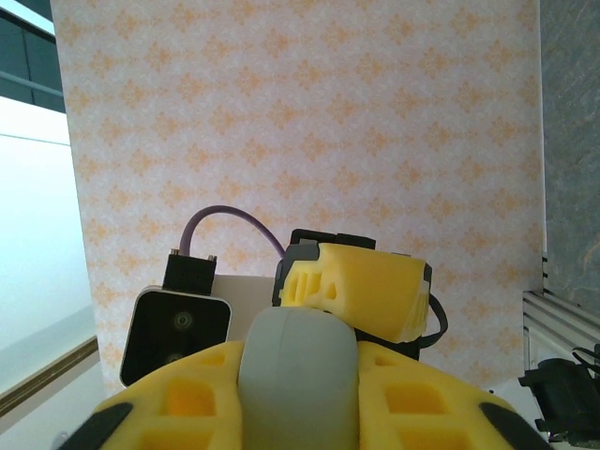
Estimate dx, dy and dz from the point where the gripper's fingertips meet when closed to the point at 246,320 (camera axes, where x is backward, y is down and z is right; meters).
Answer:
(-0.083, 0.012, -0.028)

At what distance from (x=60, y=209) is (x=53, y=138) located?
46.2 centimetres

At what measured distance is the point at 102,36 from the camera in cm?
76.4

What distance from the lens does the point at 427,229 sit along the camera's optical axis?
742 millimetres

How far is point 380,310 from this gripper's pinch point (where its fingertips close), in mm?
23

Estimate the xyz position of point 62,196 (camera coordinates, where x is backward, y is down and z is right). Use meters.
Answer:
(-2.239, -0.157, -1.488)

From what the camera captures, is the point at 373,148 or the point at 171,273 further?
the point at 373,148

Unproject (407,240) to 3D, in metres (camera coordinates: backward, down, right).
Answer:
(-0.748, 0.038, 0.211)

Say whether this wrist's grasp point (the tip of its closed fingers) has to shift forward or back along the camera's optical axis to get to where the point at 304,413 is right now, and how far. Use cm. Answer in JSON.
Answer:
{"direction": "back", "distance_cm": 2.5}

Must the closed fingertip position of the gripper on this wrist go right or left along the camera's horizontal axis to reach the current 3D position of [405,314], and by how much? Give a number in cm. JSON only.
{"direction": "right", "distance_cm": 2.6}

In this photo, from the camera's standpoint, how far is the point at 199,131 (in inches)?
30.09

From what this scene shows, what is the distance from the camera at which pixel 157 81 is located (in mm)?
763

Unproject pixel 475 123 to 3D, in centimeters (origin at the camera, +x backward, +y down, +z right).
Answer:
(-71.6, -19.4, 33.8)

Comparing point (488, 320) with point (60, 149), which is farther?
point (60, 149)

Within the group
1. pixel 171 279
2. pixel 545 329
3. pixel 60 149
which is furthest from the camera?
pixel 60 149

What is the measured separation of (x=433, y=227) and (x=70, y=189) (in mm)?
2362

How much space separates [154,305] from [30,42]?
127.03 inches

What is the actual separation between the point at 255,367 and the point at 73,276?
253.4 cm

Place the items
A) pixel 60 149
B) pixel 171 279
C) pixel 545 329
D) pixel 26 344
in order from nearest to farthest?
1. pixel 171 279
2. pixel 545 329
3. pixel 26 344
4. pixel 60 149

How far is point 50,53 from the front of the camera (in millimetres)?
2550

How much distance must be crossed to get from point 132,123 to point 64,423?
5.882ft

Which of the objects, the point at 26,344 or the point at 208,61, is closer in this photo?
the point at 208,61

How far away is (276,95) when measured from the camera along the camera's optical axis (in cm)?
74.4

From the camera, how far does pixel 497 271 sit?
738 mm

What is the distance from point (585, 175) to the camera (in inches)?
20.73

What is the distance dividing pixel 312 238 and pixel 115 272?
764 mm

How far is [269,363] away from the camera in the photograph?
0.247 feet
